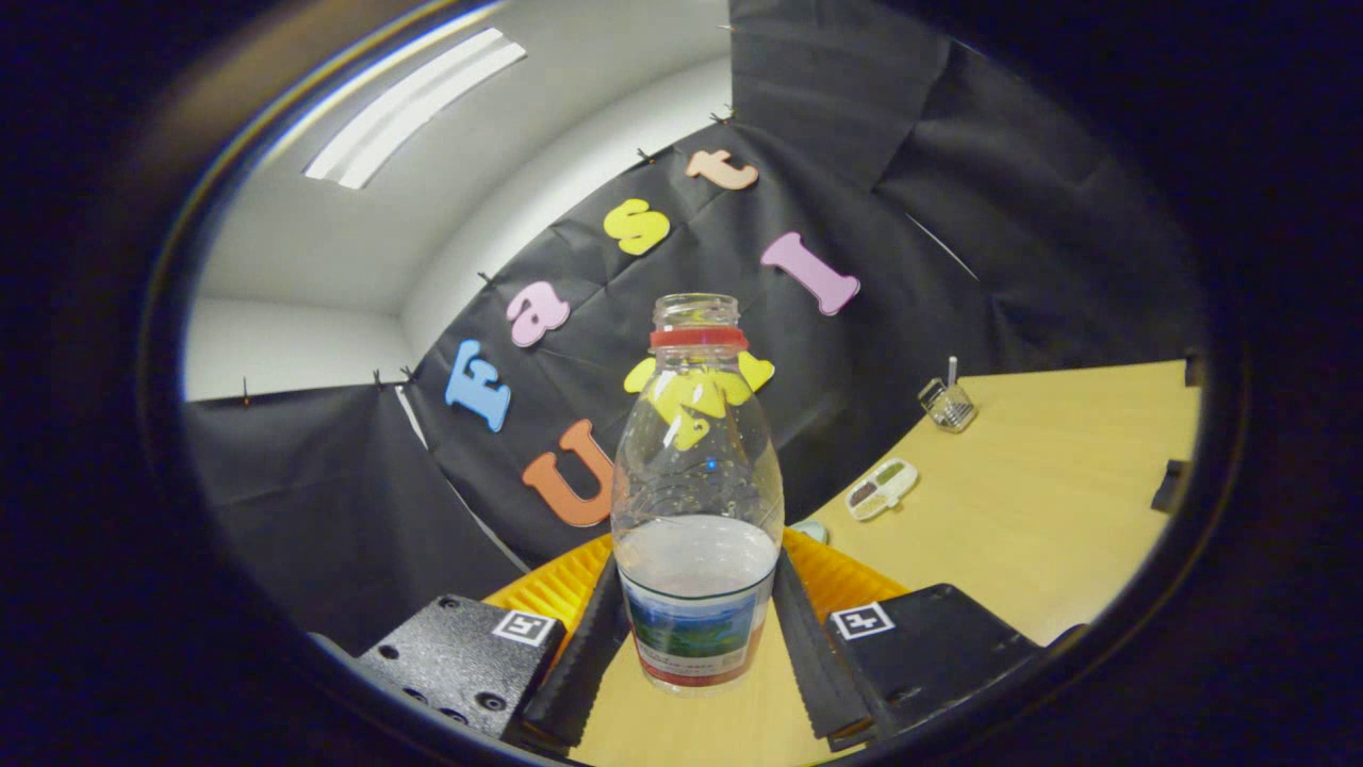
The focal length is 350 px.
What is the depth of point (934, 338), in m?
0.820
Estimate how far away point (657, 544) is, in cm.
9.5
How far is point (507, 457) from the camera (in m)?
1.042
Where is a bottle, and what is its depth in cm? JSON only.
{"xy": [698, 502], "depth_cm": 9.6}
